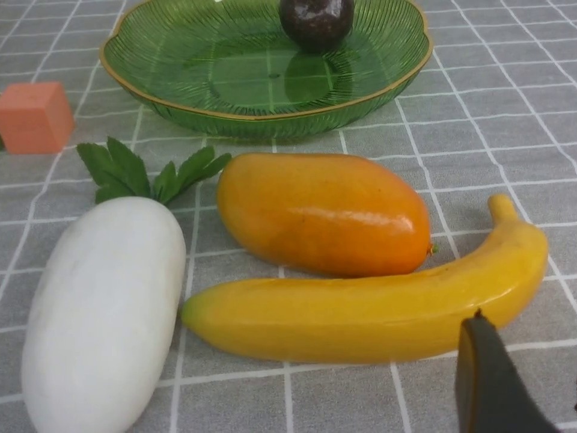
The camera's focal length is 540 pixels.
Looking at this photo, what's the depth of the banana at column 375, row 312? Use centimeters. The banana at column 375, row 312 is at a depth of 22.7 cm.
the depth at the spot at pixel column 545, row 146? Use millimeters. In camera coordinates, the spot at pixel column 545, row 146 has a depth of 365 mm.
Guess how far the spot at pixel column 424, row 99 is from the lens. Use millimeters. In camera coordinates, the spot at pixel column 424, row 99 has a depth of 419 mm.
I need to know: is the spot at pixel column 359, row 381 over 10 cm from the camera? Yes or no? Yes.
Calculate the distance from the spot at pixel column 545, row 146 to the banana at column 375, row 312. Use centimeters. The distance from the spot at pixel column 545, row 146 to the banana at column 375, row 312 is 21.5 cm.
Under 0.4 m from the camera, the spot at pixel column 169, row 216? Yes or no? Yes.
